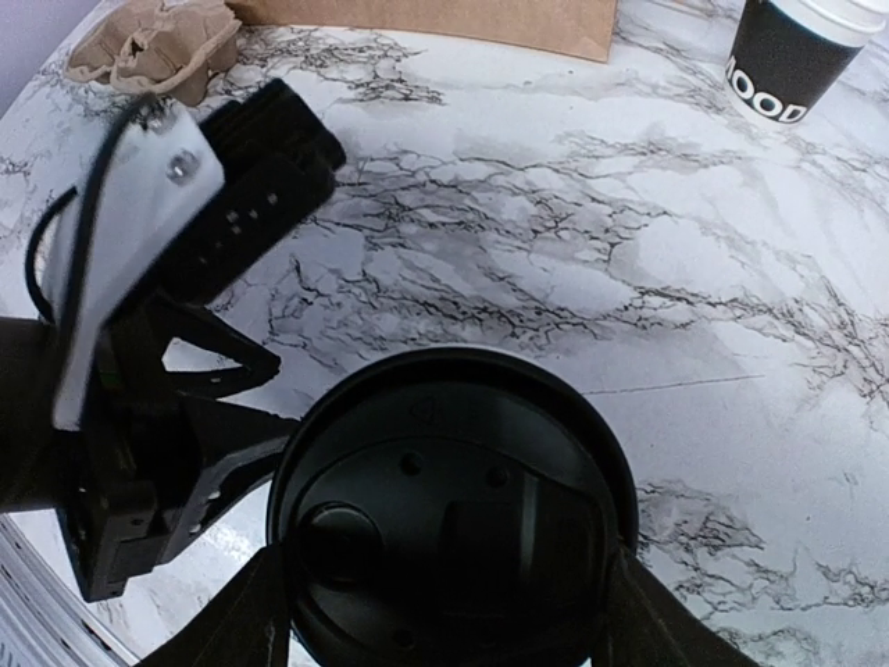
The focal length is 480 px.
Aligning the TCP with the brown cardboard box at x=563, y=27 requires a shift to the right.
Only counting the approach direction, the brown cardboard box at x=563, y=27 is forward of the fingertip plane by 26.0 centimeters.
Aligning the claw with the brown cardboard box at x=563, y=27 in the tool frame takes 8.5 centimeters right and 15.0 centimeters up.
